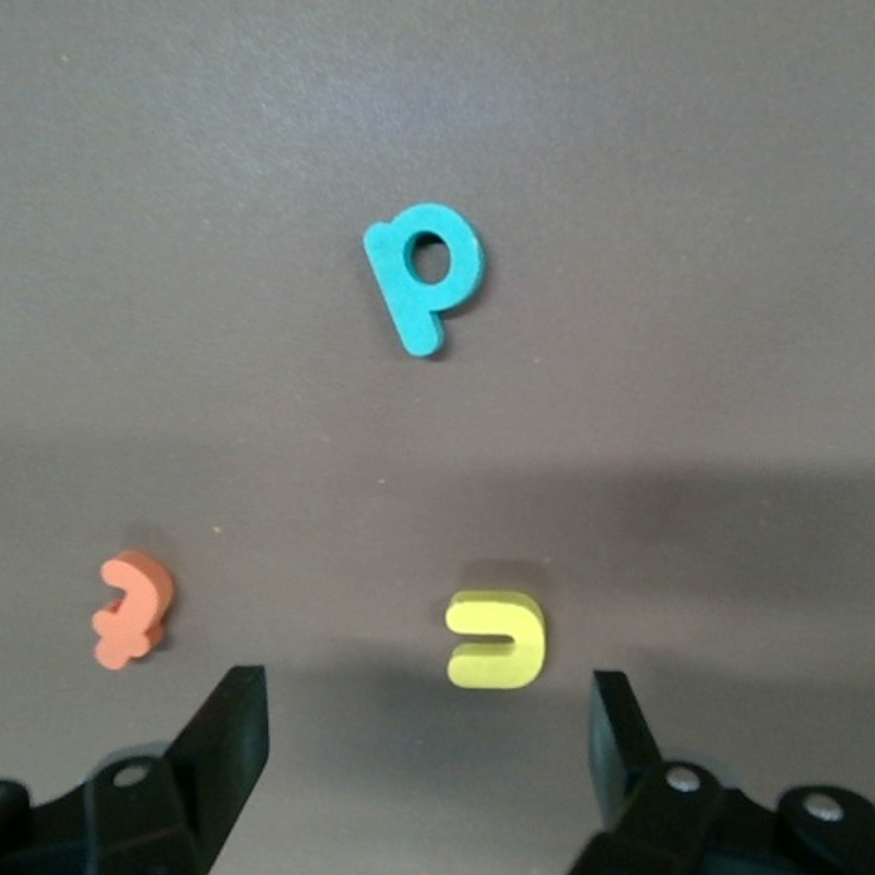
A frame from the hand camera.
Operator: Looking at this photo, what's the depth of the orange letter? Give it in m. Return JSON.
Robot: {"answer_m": 0.186}
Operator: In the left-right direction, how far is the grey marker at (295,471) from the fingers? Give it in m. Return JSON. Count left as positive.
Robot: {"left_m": null}
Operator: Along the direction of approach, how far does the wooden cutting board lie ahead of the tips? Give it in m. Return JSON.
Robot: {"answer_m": null}
